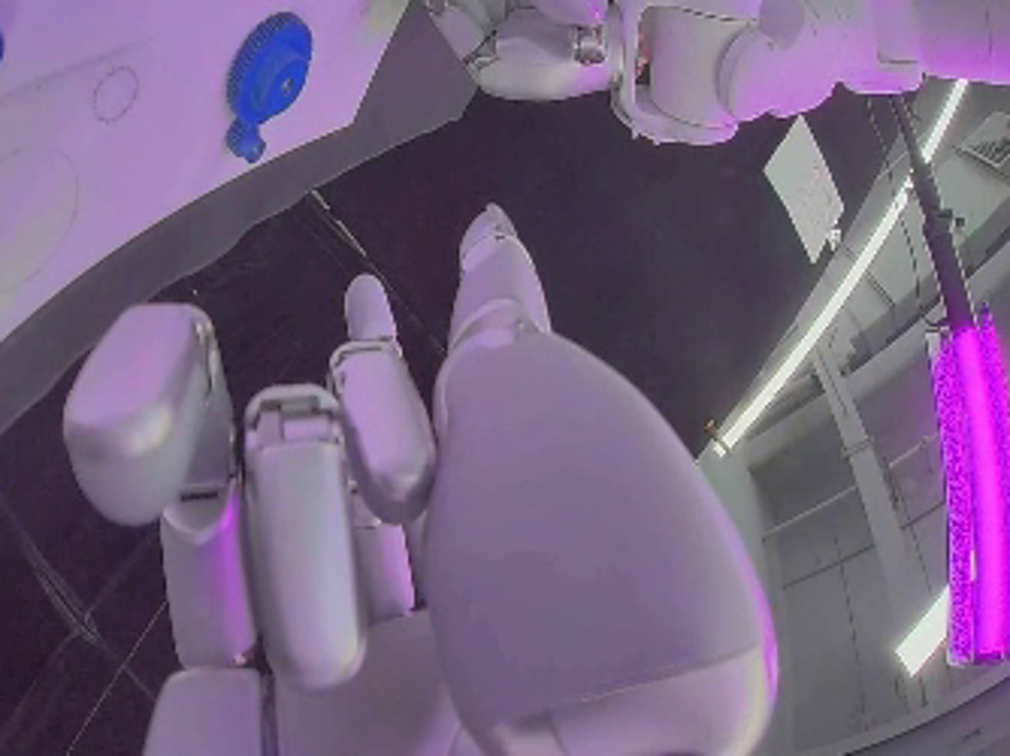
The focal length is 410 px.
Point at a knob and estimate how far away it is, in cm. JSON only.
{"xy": [270, 71], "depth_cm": 19.2}
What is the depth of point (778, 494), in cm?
261.9
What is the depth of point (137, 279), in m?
0.218
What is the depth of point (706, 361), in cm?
105.5
